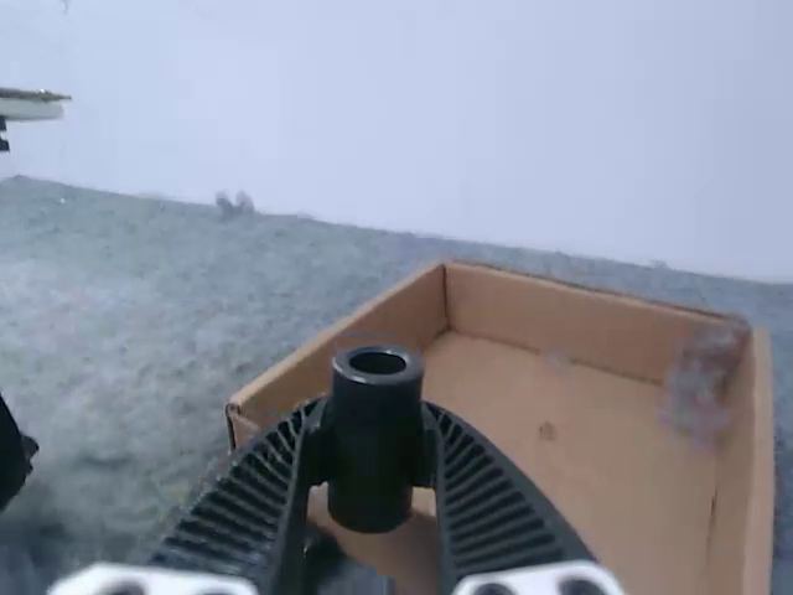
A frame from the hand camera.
Say someone nudges the cardboard box at <582, 325> straight away from the middle of the picture. Would it slide right or left?
(A) right
(B) left
Answer: (A) right
Would tapping the cardboard box at <582, 325> from the left move it closer to the middle of the image?
(A) yes
(B) no
Answer: (B) no
